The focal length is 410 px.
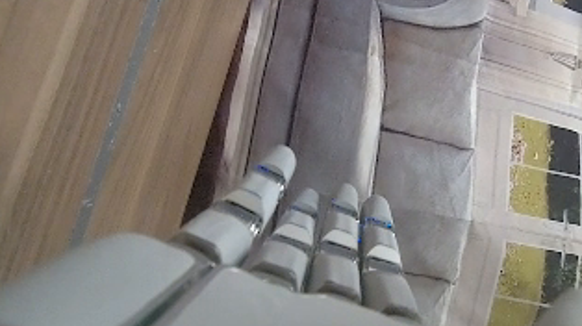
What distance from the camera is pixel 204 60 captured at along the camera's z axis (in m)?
0.497

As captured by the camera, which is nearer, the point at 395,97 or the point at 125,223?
the point at 125,223

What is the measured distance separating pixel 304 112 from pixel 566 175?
0.410m

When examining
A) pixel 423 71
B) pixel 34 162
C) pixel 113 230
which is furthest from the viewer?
pixel 423 71

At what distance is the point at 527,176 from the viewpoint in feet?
1.826

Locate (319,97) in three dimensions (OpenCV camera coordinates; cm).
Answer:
(4.5, -8.3, 58.8)

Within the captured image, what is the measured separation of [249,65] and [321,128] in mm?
122

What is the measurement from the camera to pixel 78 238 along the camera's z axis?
328 millimetres

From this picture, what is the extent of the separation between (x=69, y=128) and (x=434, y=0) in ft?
1.697

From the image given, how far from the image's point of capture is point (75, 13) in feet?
0.860

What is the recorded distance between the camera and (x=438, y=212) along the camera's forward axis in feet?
1.788

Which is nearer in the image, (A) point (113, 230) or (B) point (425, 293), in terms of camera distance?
(A) point (113, 230)

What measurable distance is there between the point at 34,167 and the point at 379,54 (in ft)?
1.490

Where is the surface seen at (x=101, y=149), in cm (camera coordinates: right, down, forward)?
(-12.0, -0.7, 32.7)

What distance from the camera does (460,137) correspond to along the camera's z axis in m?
0.570

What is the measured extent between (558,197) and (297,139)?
15.72 inches

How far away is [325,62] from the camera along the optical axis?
1.974 ft

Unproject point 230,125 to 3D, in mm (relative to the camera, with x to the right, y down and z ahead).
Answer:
(-69, -44, 587)

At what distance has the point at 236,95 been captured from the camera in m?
0.594

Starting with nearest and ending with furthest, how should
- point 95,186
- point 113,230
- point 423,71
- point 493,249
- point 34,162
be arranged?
point 34,162, point 95,186, point 113,230, point 493,249, point 423,71

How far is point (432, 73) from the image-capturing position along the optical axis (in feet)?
1.966

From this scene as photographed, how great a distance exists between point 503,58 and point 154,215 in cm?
52.5

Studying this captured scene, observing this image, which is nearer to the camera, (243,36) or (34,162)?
(34,162)
